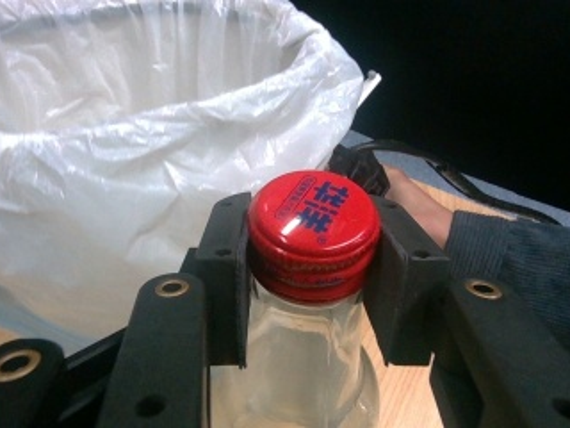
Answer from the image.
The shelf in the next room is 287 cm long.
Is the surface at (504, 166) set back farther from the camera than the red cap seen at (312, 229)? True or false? true
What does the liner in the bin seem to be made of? It seems to be made of thin, translucent plastic.
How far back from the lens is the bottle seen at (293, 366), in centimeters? ~9.9 cm
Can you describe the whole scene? A black gripper is holding a clear bottle with a red cap over a light wooden surface. A bin lined with a whitish plastic bag stands behind it on the left. On the right, part of a person's hand and dark sleeve can be seen near a black cable.
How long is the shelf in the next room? The shelf in the next room is 287 cm long.
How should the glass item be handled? Gently, without squeezing too hard.
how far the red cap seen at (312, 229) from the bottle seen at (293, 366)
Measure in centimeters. ~3.8 cm
